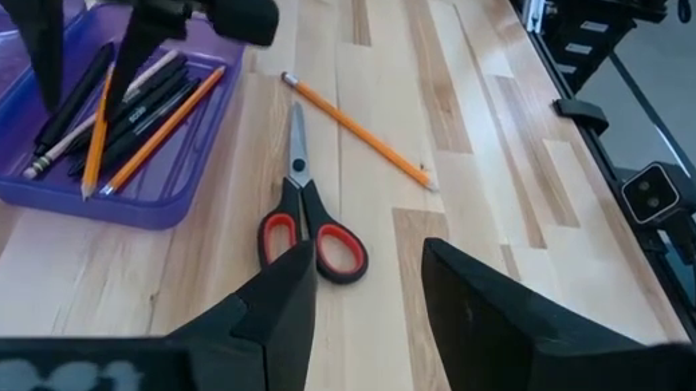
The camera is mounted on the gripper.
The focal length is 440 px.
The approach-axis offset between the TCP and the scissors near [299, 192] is 8.7 inches.
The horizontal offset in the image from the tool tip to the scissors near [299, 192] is 1.5 inches left.
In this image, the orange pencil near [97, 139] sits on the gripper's left.
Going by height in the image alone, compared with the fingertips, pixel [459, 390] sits lower.
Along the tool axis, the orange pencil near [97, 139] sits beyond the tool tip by 7.8 inches.
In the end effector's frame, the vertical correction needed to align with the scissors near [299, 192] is 2.6 inches down.
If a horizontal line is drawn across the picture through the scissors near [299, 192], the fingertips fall below it.
